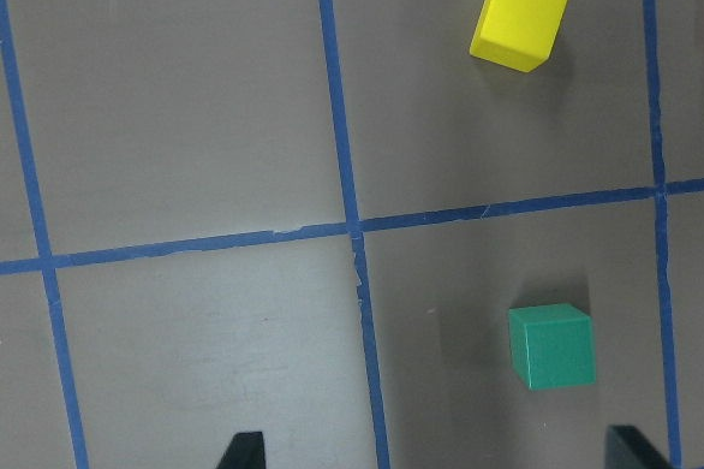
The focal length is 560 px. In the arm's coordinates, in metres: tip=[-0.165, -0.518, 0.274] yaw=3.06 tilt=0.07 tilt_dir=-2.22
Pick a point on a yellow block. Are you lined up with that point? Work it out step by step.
Yellow block: pixel (524, 5)
Going straight down, the gripper lands at: (393, 294)
Error right in the image ≈ 0.089 m
Error up in the image ≈ 0.201 m
Image right, in the arm's axes = (cos(yaw), sin(yaw)) = (cos(3.06), sin(3.06)) = (-0.997, 0.082)
Image up, in the arm's axes = (-sin(yaw), cos(yaw)) = (-0.082, -0.997)
Move = error right · image right + error up · image up = 0.089 · (-0.997, 0.082) + 0.201 · (-0.082, -0.997) = (-0.105, -0.193) m
Goal = tip + move = (-0.165, -0.518) + (-0.105, -0.193) = (-0.270, -0.711) m
Distance to move = √((-0.105)² + (-0.193)²) = 0.220 m
Lined up (within 0.02 m)? 0.220 ≥ 0.02, so no
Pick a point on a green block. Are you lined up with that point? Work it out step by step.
Green block: pixel (550, 336)
Going straight down, the gripper lands at: (393, 294)
Error right in the image ≈ 0.109 m
Error up in the image ≈ -0.025 m
Image right, in the arm's axes = (cos(yaw), sin(yaw)) = (cos(3.06), sin(3.06)) = (-0.997, 0.082)
Image up, in the arm's axes = (-sin(yaw), cos(yaw)) = (-0.082, -0.997)
Move = error right · image right + error up · image up = 0.109 · (-0.997, 0.082) + (-0.025) · (-0.082, -0.997) = (-0.107, 0.034) m
Goal = tip + move = (-0.165, -0.518) + (-0.107, 0.034) = (-0.272, -0.484) m
Distance to move = √((-0.107)² + 0.034²) = 0.112 m
Lined up (within 0.02 m)? 0.112 ≥ 0.02, so no
